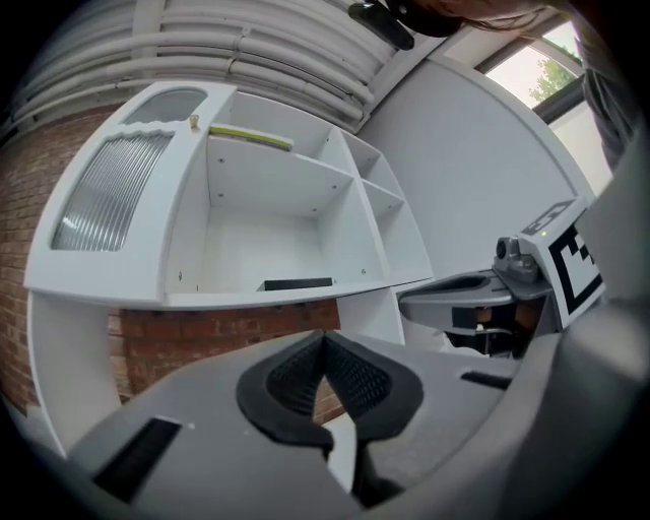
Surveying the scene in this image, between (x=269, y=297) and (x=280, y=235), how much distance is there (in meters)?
0.34

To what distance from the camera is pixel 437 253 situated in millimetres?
745

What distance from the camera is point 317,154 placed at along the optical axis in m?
0.61

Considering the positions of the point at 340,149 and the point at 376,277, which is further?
the point at 340,149

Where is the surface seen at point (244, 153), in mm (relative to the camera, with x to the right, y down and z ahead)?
(-180, -236, 280)

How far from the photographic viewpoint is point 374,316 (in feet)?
1.23

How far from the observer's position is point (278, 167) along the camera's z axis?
0.34 metres

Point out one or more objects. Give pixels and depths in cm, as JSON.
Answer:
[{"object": "yellow-green strip", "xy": [250, 137], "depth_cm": 25.6}]

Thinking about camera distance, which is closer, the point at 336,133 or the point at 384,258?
the point at 384,258

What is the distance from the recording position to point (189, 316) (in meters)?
0.34

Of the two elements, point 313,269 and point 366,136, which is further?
point 366,136

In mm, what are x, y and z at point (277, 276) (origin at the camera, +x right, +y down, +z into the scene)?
(-145, 55, 458)

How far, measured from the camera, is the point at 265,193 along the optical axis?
417 mm

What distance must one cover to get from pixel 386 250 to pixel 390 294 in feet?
1.14

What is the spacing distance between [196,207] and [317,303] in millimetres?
481

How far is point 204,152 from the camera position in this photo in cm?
23.0

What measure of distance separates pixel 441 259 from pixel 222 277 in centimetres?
98.9

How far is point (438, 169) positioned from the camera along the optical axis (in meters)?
0.70
